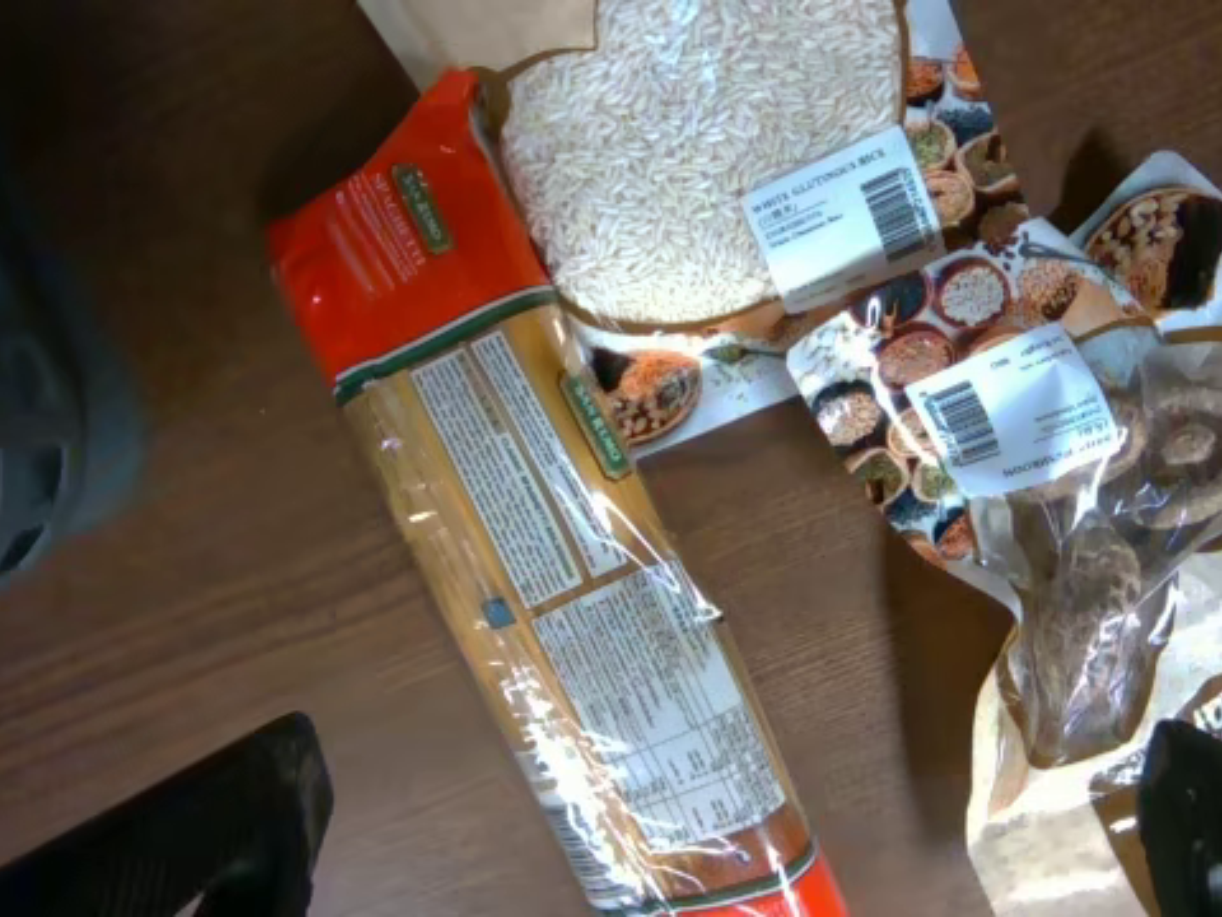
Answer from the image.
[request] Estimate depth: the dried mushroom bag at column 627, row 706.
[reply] 23.7 cm
